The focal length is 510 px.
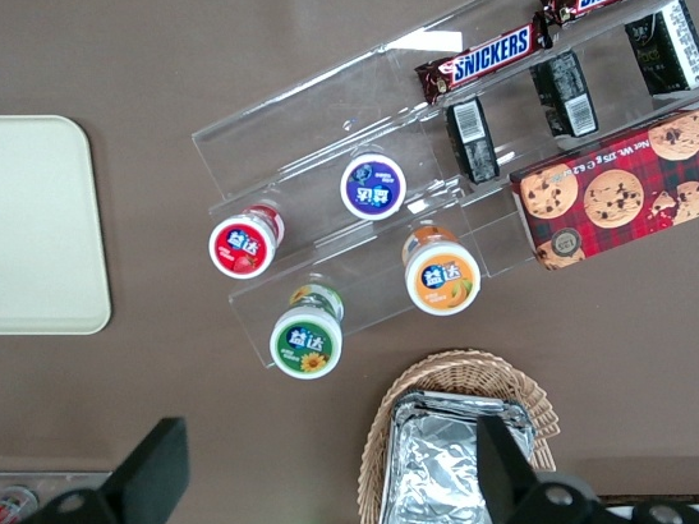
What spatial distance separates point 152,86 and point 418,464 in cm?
50.6

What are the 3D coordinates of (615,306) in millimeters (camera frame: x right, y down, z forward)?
(317, 53, 597)

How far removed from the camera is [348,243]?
20.89 inches

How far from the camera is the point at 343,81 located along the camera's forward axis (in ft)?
1.79

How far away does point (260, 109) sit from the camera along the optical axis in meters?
0.55

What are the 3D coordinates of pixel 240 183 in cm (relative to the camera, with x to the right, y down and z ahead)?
(-12.2, -8.9, 57.3)

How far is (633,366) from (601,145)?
347 mm

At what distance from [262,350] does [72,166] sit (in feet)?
0.99

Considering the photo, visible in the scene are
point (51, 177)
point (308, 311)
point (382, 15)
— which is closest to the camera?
point (308, 311)

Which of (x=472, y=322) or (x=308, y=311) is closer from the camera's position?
(x=308, y=311)

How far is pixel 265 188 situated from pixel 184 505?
43.3 centimetres

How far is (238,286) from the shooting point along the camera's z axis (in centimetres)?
60.2

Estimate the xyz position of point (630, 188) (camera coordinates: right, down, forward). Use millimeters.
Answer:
(219, -57, 387)

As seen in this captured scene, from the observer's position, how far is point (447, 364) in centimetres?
58.2

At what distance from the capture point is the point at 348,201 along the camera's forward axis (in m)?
0.40

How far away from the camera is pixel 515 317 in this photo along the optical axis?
0.60 m

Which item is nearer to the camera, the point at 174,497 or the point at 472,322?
the point at 174,497

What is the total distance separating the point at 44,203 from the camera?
0.60m

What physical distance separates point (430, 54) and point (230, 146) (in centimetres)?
23.9

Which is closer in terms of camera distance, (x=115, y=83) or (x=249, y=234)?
(x=249, y=234)

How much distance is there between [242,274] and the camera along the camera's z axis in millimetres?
432

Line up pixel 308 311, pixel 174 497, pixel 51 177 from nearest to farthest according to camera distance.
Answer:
pixel 174 497, pixel 308 311, pixel 51 177

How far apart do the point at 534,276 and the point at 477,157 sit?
0.21 m
